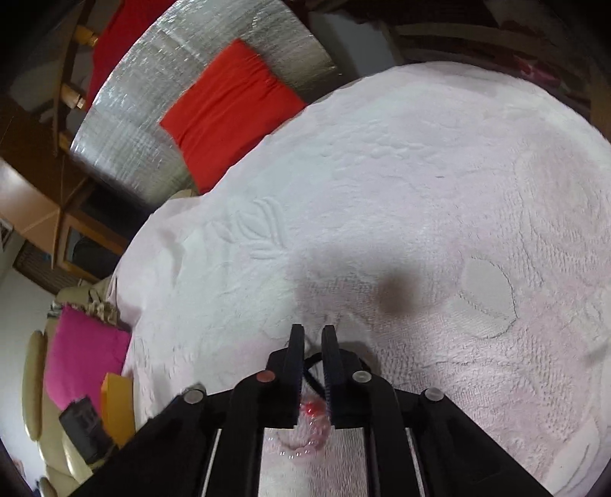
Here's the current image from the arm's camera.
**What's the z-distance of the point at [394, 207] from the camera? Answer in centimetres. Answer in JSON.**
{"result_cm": 17.4}

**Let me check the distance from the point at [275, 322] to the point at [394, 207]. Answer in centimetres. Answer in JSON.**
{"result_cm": 13.4}

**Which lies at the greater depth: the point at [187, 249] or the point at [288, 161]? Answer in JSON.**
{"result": "point at [187, 249]"}

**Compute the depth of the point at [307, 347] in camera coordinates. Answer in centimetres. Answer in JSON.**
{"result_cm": 16.5}

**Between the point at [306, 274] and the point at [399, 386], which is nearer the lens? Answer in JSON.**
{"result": "point at [399, 386]"}

